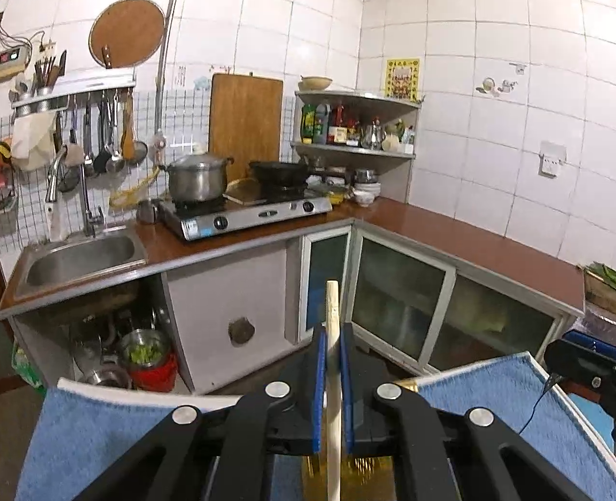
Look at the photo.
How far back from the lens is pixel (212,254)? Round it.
about 97 cm
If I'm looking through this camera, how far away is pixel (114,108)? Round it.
about 95 cm
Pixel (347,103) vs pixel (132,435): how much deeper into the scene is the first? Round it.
about 126 cm
